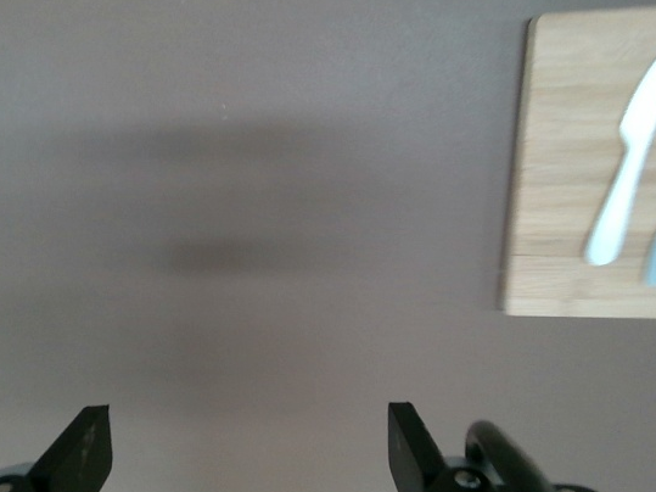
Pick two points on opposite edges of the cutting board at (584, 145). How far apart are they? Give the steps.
True size ≈ 23.7 cm
Opposite edges: (584, 12), (584, 316)
Size in pixels = 316 - 12 = 304 px
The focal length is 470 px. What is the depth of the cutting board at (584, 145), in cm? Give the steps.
Depth = focal length × true size / size in pixels = 470 × 23.7 / 304 = 36.6 cm
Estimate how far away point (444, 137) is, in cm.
37.7
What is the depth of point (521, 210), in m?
0.376
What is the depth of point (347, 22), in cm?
36.2
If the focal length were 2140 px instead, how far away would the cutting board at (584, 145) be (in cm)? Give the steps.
Depth = focal length × true size / size in pixels = 2140 × 23.7 / 304 = 166.8 cm
